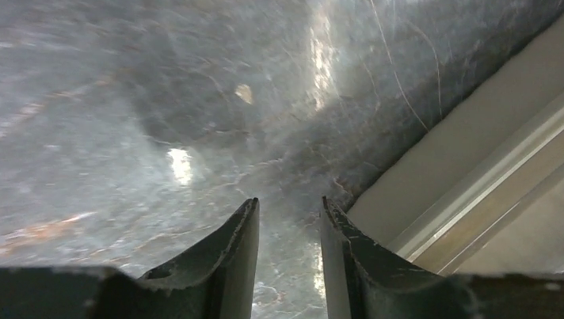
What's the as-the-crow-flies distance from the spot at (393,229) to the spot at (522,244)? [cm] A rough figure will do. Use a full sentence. In the real scene, the spot at (393,229) and the spot at (522,244) are separated by 6 cm, point to point.
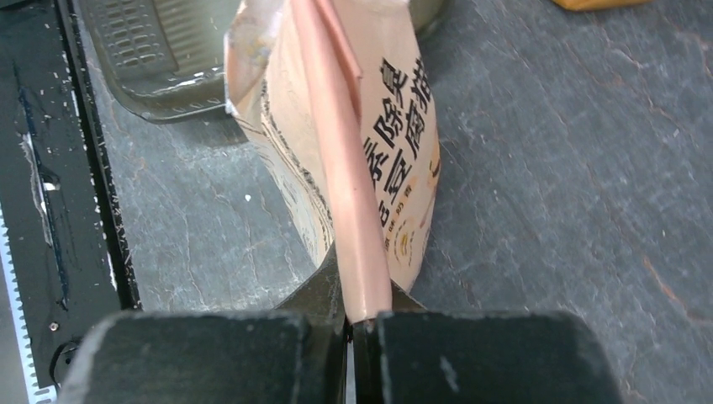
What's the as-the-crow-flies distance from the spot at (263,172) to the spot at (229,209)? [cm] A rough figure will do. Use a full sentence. In the real scene, the spot at (263,172) and the spot at (229,209) are separated by 6 cm, point to point.
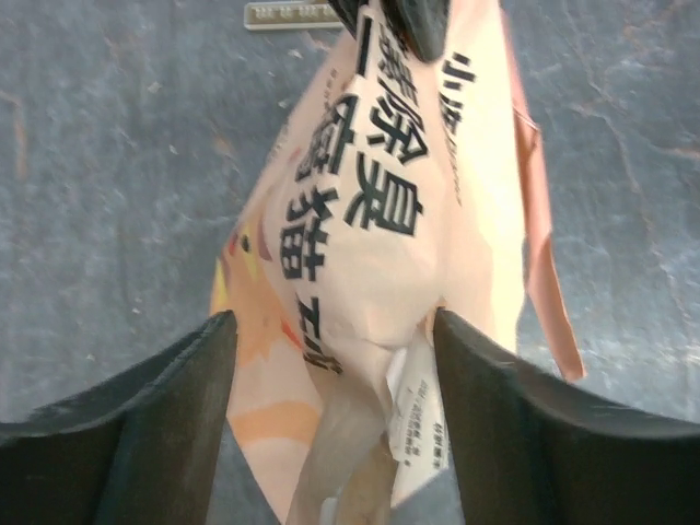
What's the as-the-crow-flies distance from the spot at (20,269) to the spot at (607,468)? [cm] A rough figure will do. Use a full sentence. In the real scene, the spot at (20,269) and the spot at (607,468) are separated by 40 cm, point to point.
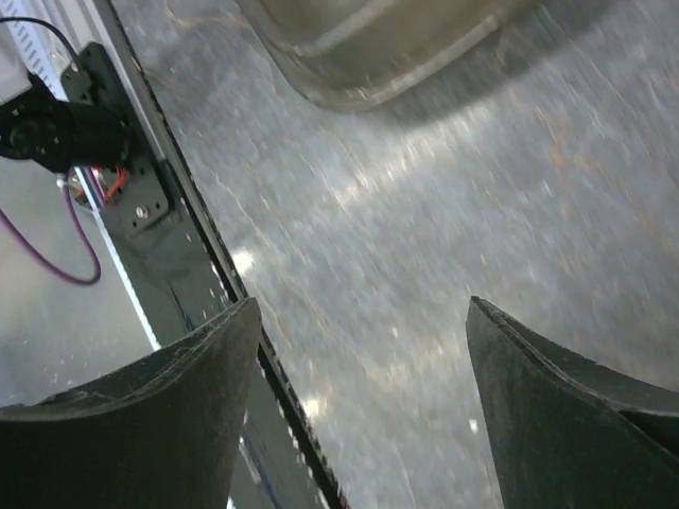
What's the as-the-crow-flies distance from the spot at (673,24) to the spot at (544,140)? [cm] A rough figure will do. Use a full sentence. In the real scene, the spot at (673,24) and the spot at (544,140) are separated by 10 cm, point to point.
